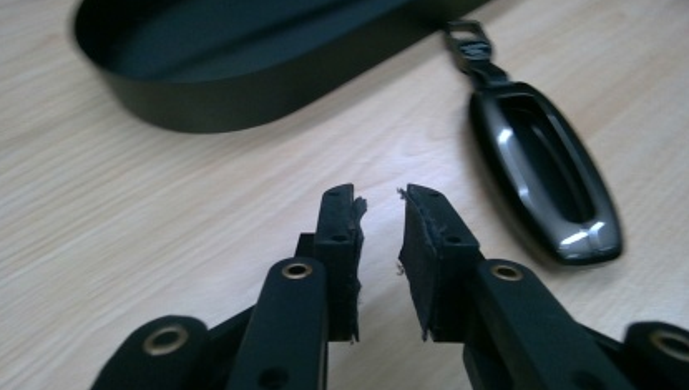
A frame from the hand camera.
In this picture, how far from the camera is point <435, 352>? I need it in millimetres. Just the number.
117
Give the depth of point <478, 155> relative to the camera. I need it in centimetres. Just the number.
16
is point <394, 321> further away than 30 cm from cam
nope
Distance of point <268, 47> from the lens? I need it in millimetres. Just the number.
210
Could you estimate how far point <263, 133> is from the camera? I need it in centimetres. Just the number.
17
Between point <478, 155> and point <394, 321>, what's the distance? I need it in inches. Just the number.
3
